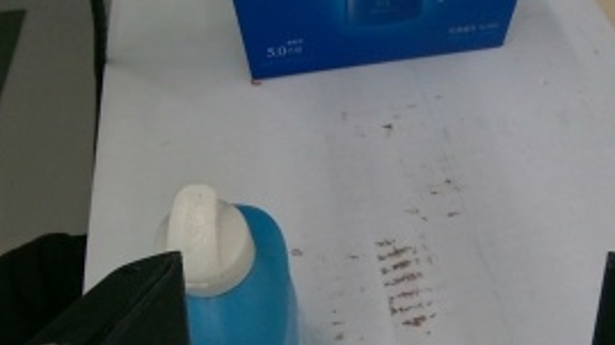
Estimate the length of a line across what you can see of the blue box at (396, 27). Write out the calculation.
Physical size ≈ 24.2 cm
Edge pixels: (241, 27), (506, 27)
Size in the image = 506 - 241 = 265 px
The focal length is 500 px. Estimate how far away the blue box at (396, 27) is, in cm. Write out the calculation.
Depth = focal length × physical size / size in the image = 500 × 24.2 / 265 = 45.7 cm
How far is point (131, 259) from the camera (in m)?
0.385
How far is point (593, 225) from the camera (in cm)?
38.5
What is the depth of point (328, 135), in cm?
43.6
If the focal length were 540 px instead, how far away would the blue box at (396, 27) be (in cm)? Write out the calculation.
Depth = focal length × physical size / size in the image = 540 × 24.2 / 265 = 49.3 cm
